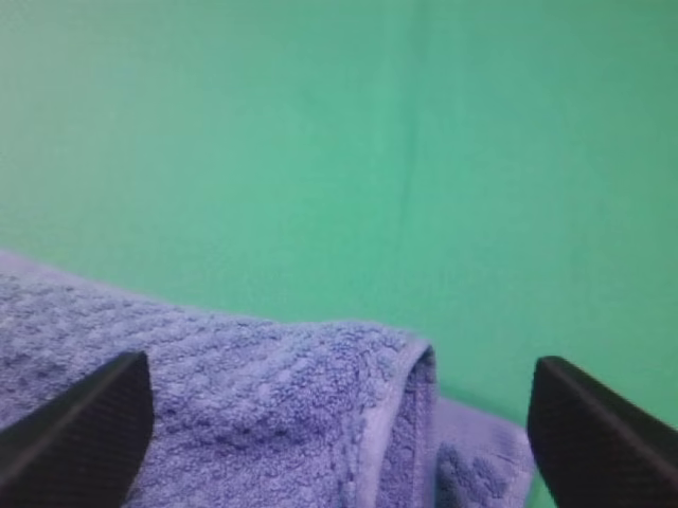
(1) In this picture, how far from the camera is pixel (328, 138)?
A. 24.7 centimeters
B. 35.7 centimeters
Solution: B
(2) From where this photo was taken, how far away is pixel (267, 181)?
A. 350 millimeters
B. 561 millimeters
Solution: A
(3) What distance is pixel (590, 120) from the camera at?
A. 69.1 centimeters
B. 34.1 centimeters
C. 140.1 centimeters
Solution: B
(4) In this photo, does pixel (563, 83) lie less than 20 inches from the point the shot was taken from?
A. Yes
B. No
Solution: A
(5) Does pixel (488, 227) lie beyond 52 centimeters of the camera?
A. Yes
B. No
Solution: B
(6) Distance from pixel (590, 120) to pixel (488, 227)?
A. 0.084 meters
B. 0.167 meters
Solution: A
